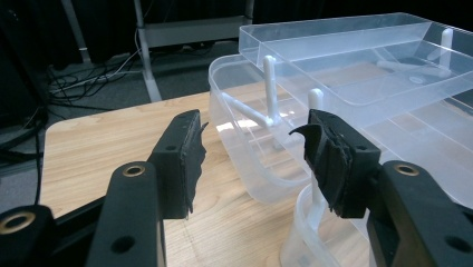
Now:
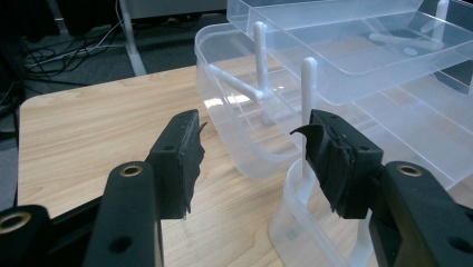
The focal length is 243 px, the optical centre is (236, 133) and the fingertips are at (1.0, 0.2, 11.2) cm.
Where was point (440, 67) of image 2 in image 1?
[450, 94]
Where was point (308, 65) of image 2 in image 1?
[314, 95]
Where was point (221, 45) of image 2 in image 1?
[233, 73]
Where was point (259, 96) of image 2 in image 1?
[269, 123]
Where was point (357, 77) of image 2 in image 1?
[362, 107]
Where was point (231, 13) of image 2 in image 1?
[242, 46]
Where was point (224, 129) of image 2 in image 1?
[236, 154]
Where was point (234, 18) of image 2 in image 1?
[245, 50]
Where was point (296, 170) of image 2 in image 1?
[306, 196]
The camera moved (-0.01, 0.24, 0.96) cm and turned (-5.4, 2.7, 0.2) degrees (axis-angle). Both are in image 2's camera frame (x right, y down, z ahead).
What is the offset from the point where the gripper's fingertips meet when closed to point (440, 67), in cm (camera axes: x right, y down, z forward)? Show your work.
Same point in image 1: (450, 94)
Lens distortion: small
Without the rotation = (450, 94) rotated by (5.4, -2.7, -0.2) degrees = (434, 71)
Shift in x = 434 - 440 = -6 px, too small to triangulate
Depth ≈ 19.6 cm
Right of the camera ≈ 16.7 cm
Down from the camera ≈ -5.4 cm
Offset = (right, down, depth) - fingertips = (16.7, -5.4, 19.6) - (1.0, 0.2, 11.2) = (15.7, -5.6, 8.4) cm
Between the fingers? no
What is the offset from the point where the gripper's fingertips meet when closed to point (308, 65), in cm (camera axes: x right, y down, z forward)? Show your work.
Same point in image 1: (314, 95)
Lens distortion: small
Without the rotation = (314, 95) rotated by (5.4, -2.7, -0.2) degrees = (303, 72)
Shift in y = 72 - 65 = 7 px, too small to triangulate
Depth ≈ 14.9 cm
Right of the camera = (x - centre x) * depth / focal length = (308 - 236) * 14.9 / 243 = 4.4 cm
Down from the camera = (y - centre y) * depth / focal length = (65 - 133) * 14.9 / 243 = -4.2 cm
Offset = (right, down, depth) - fingertips = (4.4, -4.2, 14.9) - (1.0, 0.2, 11.2) = (3.4, -4.4, 3.7) cm
Between the fingers? no
